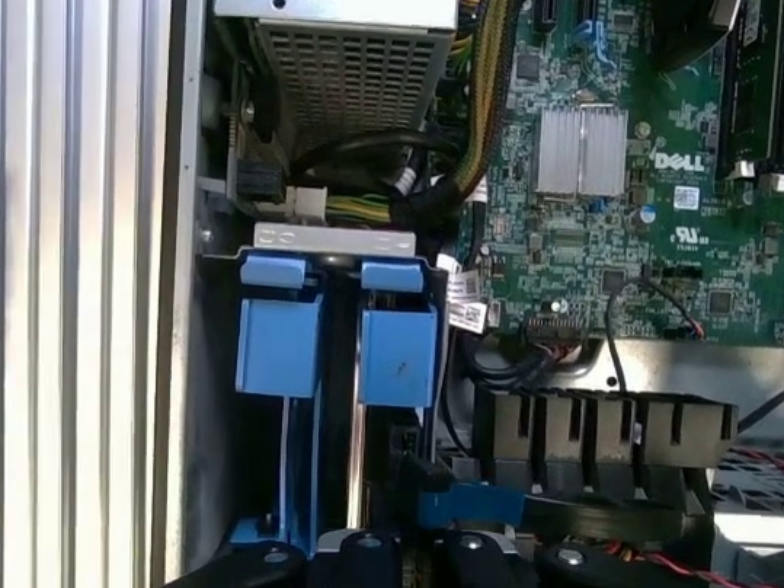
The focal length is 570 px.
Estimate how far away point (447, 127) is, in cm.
27.9
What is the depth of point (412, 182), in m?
0.297
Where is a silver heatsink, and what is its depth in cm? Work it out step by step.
Location: (584, 138)
Endpoints: (538, 149), (626, 152)
Apparent size = sqrt((626 - 538)^2 + (152 - 149)^2) = 88 px
Physical size ≈ 4.3 cm
Distance from the camera = focal length * physical size / apparent size = 570 * 4.3 / 88 = 27.9 cm
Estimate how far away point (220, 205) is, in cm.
16.6
